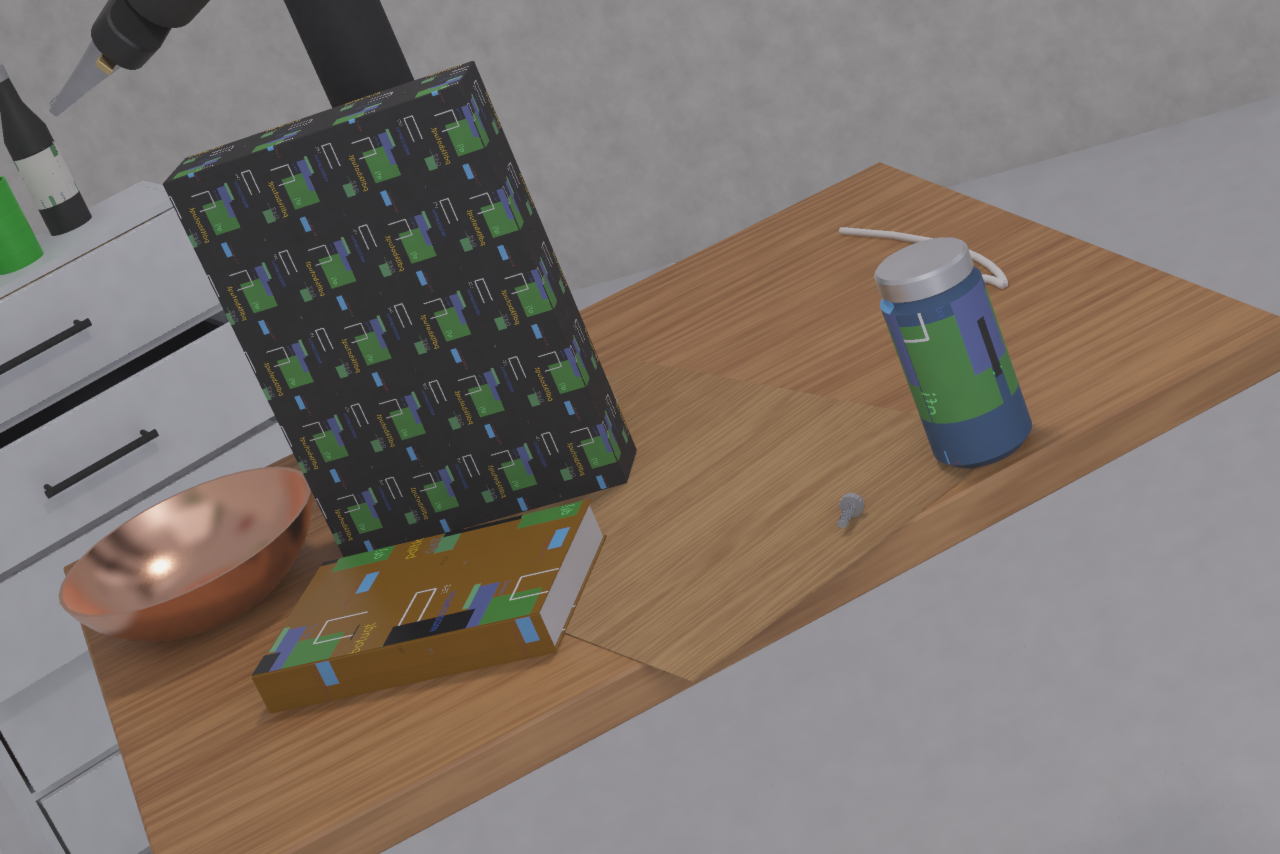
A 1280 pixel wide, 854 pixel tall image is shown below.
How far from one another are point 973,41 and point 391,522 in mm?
2886

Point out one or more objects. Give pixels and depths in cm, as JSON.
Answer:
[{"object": "book", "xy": [433, 608], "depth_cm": 137.2}, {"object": "bowl", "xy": [191, 557], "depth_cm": 162.8}]

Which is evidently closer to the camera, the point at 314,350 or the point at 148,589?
the point at 314,350

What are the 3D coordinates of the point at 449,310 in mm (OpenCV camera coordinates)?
(-120, -74, 1459)

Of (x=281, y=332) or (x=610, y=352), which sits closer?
(x=281, y=332)

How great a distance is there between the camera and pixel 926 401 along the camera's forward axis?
1324 mm

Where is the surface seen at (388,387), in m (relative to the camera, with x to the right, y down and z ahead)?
(-0.162, -0.025, 1.490)

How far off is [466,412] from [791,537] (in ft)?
0.847

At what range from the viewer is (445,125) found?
1403 mm

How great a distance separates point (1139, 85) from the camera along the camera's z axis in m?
4.184

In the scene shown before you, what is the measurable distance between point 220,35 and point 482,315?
10.533ft

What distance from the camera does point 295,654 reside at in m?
1.386

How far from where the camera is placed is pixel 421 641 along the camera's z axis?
134.3cm

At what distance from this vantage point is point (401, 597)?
4.602ft

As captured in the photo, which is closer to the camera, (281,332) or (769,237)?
(281,332)

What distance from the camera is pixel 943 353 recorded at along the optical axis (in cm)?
130.1

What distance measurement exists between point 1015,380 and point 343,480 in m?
0.461

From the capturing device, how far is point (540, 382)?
4.834ft
